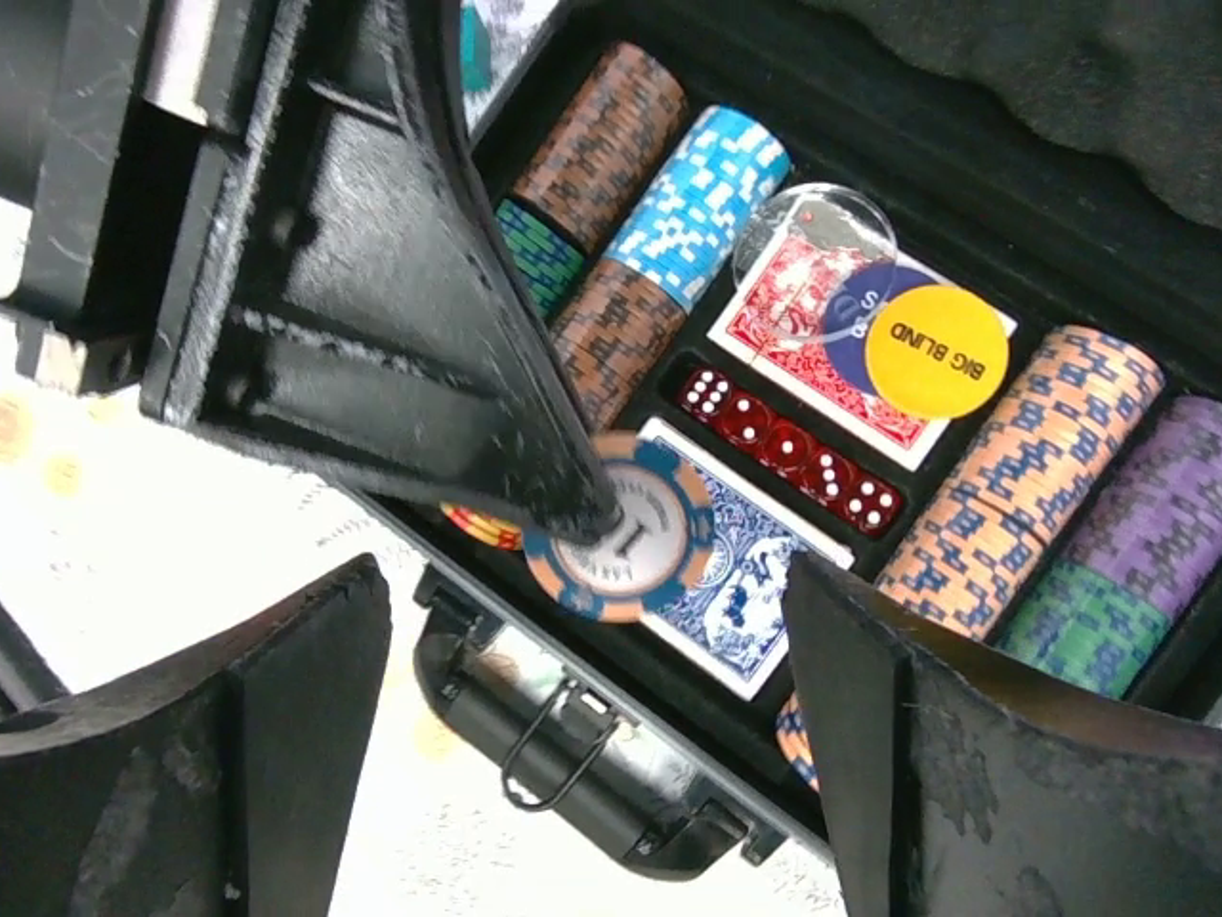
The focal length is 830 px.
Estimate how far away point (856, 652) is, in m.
0.108
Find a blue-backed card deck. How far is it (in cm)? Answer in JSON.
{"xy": [720, 625], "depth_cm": 30.1}
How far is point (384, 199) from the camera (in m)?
0.141
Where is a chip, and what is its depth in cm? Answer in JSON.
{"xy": [619, 577], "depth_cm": 17.1}
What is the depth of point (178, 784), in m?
0.074
